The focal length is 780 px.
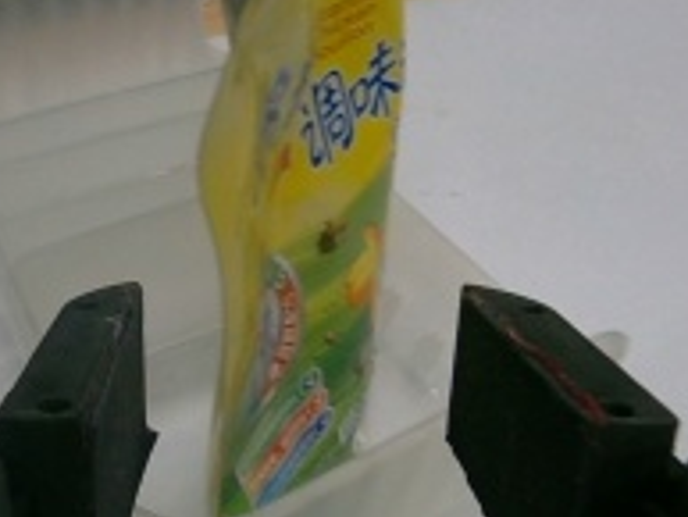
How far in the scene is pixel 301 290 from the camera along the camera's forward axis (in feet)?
0.638

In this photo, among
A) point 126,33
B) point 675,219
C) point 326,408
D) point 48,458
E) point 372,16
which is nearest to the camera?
point 48,458

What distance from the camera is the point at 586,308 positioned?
32.8 centimetres

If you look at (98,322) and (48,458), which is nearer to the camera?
(48,458)

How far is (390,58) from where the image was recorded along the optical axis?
20.3 centimetres

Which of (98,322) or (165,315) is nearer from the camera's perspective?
(98,322)

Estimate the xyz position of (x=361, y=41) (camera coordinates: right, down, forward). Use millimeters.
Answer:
(3, -52, 192)

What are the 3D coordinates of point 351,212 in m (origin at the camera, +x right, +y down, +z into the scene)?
(0.001, -0.012, 0.201)

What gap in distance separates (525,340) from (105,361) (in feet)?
0.155

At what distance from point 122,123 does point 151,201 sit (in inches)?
1.44

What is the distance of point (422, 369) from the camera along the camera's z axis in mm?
291

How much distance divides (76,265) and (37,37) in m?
0.091

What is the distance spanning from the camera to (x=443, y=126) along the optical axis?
0.417 m

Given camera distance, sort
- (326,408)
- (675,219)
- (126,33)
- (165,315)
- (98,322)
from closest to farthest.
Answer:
(98,322) → (326,408) → (165,315) → (126,33) → (675,219)

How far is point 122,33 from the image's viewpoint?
0.315m

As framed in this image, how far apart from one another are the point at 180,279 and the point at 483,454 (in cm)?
22.4

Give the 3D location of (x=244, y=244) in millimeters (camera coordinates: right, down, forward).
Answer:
(-16, -2, 119)

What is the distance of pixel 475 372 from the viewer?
0.099m

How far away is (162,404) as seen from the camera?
0.262 m

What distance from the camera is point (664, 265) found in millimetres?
355

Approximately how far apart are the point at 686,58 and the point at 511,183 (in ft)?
0.620

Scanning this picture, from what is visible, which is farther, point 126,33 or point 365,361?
point 126,33
